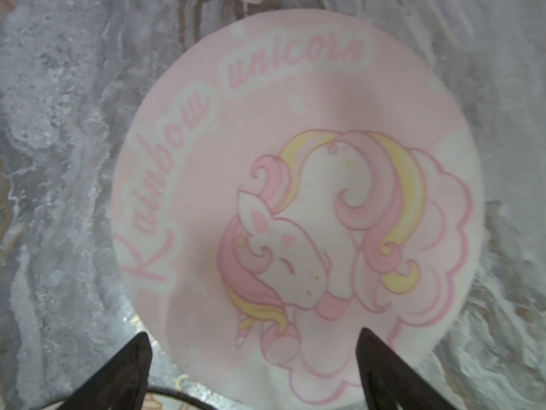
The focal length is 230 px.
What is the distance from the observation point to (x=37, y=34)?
0.10m

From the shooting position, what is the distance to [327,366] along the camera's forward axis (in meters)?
0.11

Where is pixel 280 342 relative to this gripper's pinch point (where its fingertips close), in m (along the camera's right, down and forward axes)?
(0.011, 0.009, 0.014)

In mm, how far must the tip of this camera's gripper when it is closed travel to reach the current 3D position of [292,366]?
29

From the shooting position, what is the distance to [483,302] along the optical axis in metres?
0.12

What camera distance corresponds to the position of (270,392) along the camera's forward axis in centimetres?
10.7

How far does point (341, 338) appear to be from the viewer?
0.364 ft

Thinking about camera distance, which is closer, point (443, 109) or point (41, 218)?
point (41, 218)

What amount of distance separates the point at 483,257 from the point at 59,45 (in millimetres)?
227

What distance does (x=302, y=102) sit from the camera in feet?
0.38

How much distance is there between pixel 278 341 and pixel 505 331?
110mm

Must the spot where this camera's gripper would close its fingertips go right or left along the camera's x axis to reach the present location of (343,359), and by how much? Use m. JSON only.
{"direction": "right", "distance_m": 0.041}

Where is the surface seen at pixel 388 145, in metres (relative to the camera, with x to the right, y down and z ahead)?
(0.056, -0.027, 0.118)

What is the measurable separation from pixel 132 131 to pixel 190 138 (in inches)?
1.09

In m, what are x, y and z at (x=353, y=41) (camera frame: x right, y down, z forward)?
(0.039, -0.075, 0.118)

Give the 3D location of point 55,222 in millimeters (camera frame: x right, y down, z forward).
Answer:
(-103, 8, 100)

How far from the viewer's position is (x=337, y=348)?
0.11 m

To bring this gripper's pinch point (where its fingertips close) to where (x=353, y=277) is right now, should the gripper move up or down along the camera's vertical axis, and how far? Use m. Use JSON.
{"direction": "up", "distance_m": 0.019}

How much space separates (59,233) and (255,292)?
9.7 centimetres

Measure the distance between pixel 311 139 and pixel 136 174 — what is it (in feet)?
0.28

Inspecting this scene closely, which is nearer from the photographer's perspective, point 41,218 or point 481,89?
point 41,218

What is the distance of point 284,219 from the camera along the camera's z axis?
4.36 inches

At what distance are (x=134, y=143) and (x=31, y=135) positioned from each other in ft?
0.16

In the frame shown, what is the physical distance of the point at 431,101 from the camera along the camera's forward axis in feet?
0.40
